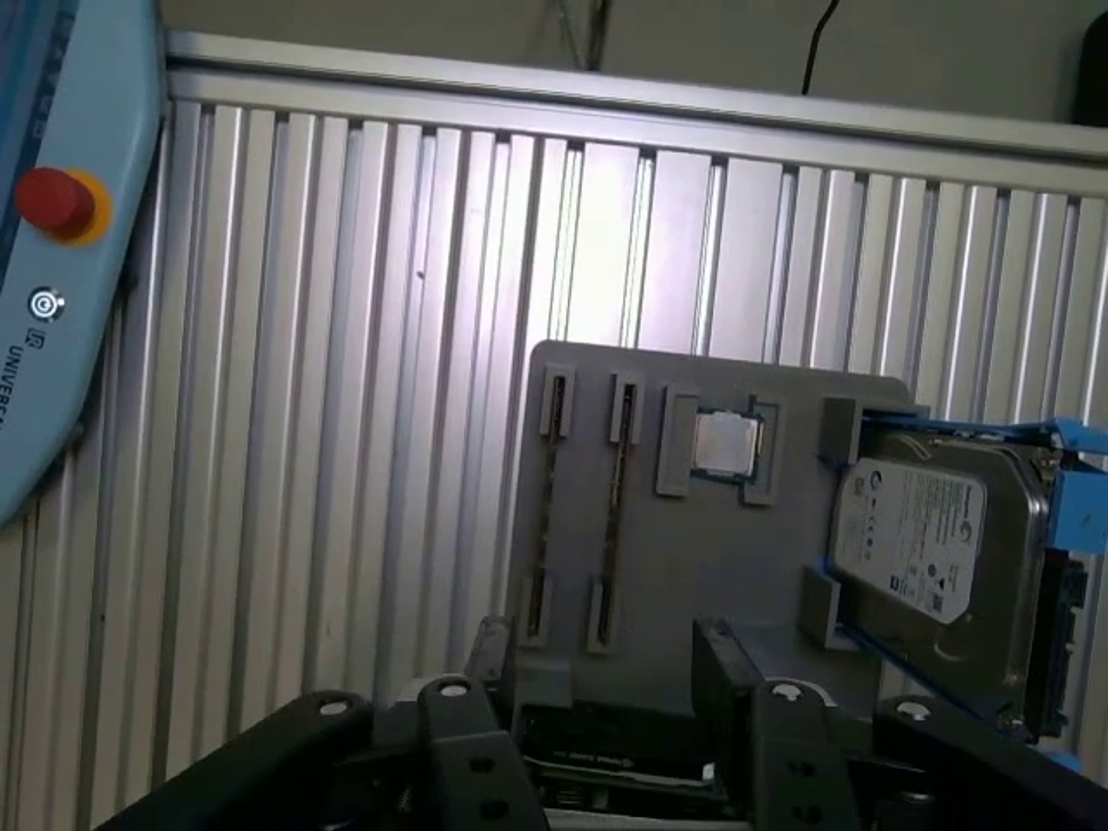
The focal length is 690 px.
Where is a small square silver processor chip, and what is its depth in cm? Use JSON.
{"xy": [726, 444], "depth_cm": 36.0}
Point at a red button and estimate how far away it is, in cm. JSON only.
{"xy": [56, 203], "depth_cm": 31.7}
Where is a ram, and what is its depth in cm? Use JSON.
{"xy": [615, 502], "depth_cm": 36.6}
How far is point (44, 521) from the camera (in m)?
0.375
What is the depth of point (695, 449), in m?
0.363
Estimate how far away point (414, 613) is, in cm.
37.9
